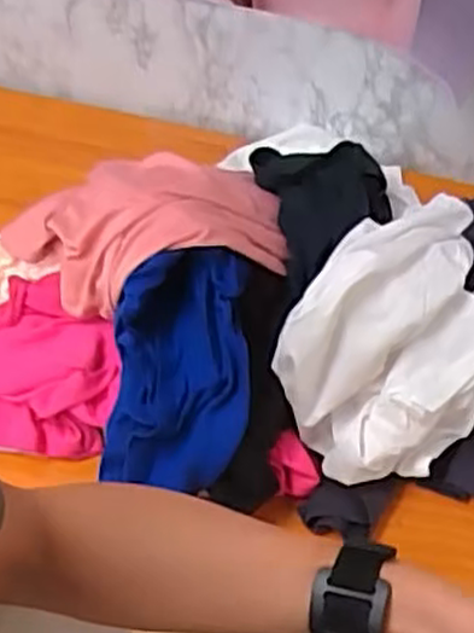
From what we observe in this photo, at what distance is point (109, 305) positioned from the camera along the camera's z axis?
0.79 meters

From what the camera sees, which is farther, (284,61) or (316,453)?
(284,61)

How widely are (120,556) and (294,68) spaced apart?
0.72 metres

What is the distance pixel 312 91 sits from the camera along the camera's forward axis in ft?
3.34

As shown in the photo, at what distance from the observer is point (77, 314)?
829 mm

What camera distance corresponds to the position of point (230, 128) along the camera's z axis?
109.2 centimetres

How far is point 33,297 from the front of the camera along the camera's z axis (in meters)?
0.86

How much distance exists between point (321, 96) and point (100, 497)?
703 millimetres

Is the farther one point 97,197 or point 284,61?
point 284,61

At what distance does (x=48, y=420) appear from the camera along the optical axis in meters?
0.82

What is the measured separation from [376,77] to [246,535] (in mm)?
688

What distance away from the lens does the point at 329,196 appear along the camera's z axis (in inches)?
34.00

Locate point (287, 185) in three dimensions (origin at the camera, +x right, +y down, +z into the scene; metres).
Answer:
(0.050, -0.125, 0.862)

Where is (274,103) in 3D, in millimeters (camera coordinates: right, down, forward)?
(44, -245, 1046)

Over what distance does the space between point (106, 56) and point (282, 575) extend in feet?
2.70

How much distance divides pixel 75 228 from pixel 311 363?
0.26 metres

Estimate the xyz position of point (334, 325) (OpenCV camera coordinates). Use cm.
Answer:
(8.2, 1.0, 72.3)

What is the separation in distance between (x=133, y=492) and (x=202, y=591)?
2.50 inches

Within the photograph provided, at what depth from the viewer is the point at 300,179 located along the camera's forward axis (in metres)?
0.86

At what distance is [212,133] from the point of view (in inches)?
42.57
